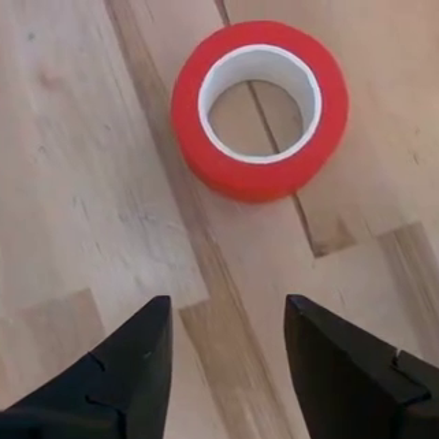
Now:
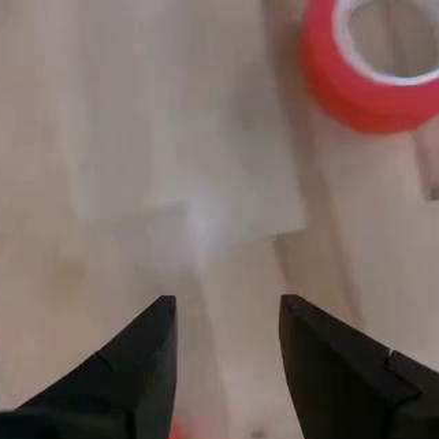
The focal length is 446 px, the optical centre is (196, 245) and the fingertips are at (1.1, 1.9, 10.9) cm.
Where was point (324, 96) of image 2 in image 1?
[204, 177]
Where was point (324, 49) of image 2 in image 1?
[192, 142]
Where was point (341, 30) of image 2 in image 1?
[205, 122]
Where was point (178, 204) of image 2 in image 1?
[84, 289]
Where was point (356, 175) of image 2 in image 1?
[248, 242]
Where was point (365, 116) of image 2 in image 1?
[243, 193]
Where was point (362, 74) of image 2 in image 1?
[231, 158]
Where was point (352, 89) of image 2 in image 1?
[223, 173]
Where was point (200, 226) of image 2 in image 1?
[108, 307]
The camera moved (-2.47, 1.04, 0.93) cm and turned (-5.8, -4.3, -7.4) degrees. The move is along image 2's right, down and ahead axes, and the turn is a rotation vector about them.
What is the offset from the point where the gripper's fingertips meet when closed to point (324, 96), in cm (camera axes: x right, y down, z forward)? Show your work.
In image 1: (204, 177)
Lens distortion: small
Corrected for the turn = (204, 177) rotated by (5.8, 4.3, 7.4) degrees = (250, 133)
Disparity in x = 250 - 324 = -74 px
Pixels from centre = 250 - 196 = 54 px
Depth = (focal length * move right - pixels from centre * move ahead) / disparity = (446 * (-2.47) - 54 * 0.93) / (-74) = (-1101.62 - 50.22) / (-74) = -1151.84 / (-74) = 15.6 cm
Right of the camera = (x - centre x) * depth / focal length = (324 - 196) * 15.6 / 446 = 4.5 cm
Down from the camera = (y - centre y) * depth / focal length = (96 - 245) * 15.6 / 446 = -5.2 cm
From the fingertips = (right, down, depth) - fingertips = (4.5, -5.2, 15.6) - (1.1, 1.9, 10.9) = (3.4, -7.1, 4.7) cm
Between the fingers? no
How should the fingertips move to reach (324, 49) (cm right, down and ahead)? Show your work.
In image 1: (192, 142)
Lens distortion: small
Corrected for the turn = (192, 142) rotated by (5.8, 4.3, 7.4) degrees = (243, 95)
Disparity in x = 243 - 324 = -81 px
Pixels from centre = 243 - 196 = 47 px
Depth = (focal length * move right - pixels from centre * move ahead) / disparity = (446 * (-2.47) - 47 * 0.93) / (-81) = (-1101.62 - 43.71) / (-81) = -1145.33 / (-81) = 14.1 cm
Right of the camera = (x - centre x) * depth / focal length = (324 - 196) * 14.1 / 446 = 4.0 cm
Down from the camera = (y - centre y) * depth / focal length = (49 - 245) * 14.1 / 446 = -6.2 cm
From the fingertips = (right, down, depth) - fingertips = (4.0, -6.2, 14.1) - (1.1, 1.9, 10.9) = (2.9, -8.1, 3.2) cm
Between the fingers? no
